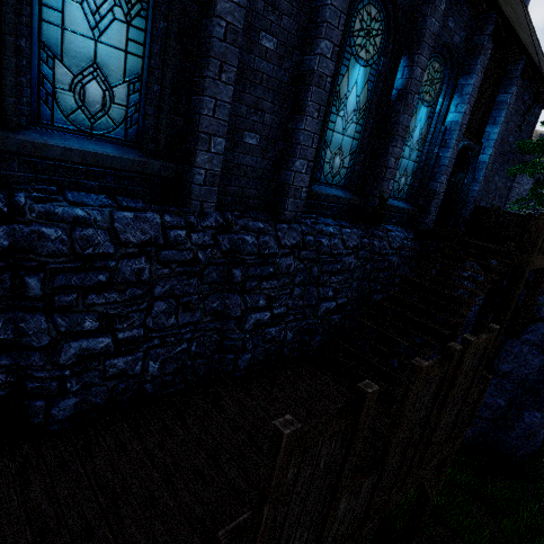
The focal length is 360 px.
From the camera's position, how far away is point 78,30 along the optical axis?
4408mm

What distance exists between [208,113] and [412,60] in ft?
17.9

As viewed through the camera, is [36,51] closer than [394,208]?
Yes

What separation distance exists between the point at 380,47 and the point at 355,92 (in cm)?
111

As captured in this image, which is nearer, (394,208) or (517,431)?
(394,208)

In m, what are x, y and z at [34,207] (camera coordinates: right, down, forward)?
(-2.76, -0.74, 4.34)

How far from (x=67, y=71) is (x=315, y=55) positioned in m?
3.86

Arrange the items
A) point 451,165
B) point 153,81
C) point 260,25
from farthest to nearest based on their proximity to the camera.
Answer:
point 451,165 > point 260,25 > point 153,81

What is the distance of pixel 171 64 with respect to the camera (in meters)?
5.01

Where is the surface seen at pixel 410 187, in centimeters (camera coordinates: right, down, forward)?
(407, -245, 1046)

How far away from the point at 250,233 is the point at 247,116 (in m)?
1.95

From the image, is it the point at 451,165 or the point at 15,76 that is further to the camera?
the point at 451,165

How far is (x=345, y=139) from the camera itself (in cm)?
798

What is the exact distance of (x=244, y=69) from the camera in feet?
19.1

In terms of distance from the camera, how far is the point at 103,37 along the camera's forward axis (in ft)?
15.0

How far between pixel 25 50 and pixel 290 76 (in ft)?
12.9

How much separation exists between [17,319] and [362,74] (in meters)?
7.57

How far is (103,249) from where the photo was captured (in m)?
4.71

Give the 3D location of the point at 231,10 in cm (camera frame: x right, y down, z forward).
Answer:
(-53, -350, 496)

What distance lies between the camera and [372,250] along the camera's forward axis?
9029 mm

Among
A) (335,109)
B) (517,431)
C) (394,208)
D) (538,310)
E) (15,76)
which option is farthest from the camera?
(538,310)

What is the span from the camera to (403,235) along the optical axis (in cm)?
1033

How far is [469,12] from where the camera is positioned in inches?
366
